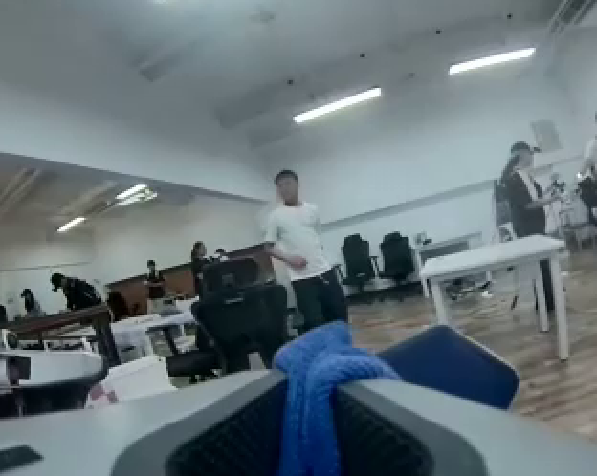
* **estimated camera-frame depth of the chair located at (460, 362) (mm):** 592
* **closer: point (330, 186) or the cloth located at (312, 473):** cloth located at (312, 473)
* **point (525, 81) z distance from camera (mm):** 3714
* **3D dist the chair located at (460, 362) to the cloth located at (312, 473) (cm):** 65
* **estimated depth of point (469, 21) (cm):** 281
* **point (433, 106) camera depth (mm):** 4315
